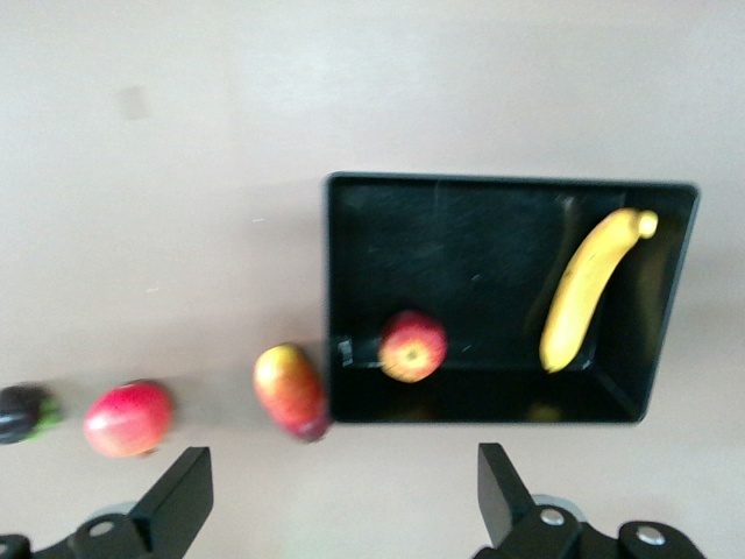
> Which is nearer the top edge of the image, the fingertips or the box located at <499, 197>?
The box located at <499, 197>
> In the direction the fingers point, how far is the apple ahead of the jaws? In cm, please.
29.2 centimetres
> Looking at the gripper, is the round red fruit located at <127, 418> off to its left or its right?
Left
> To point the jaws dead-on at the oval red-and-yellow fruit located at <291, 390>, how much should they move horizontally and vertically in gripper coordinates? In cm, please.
Left 8.2 centimetres / down 8.1 centimetres
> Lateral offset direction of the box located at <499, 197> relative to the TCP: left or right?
Right
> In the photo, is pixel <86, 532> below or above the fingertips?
Below
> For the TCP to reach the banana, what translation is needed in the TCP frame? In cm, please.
Right 23.6 centimetres / up 3.0 centimetres / forward 31.5 centimetres
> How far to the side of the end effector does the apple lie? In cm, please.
Right 4.8 centimetres
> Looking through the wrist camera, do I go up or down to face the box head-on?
Up
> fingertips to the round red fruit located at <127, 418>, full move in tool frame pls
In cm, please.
Left 25.5 centimetres / down 10.8 centimetres / forward 30.4 centimetres
